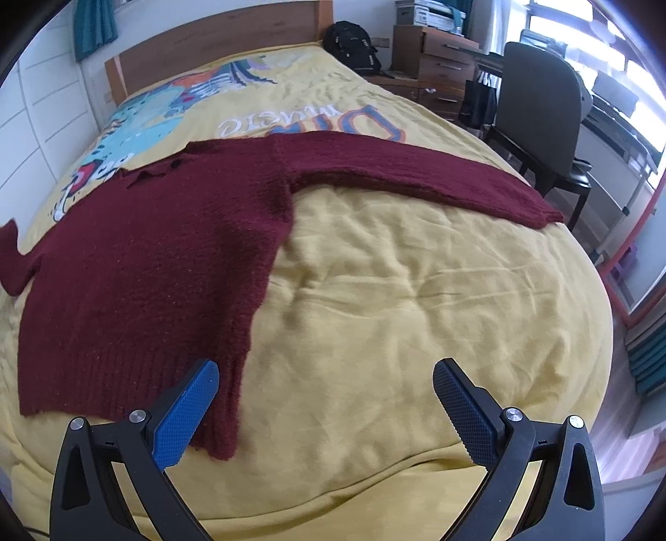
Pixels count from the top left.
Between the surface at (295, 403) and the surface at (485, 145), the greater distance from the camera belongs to the surface at (485, 145).
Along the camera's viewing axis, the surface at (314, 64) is 37.1 inches out.
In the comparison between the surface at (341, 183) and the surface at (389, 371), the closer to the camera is the surface at (389, 371).
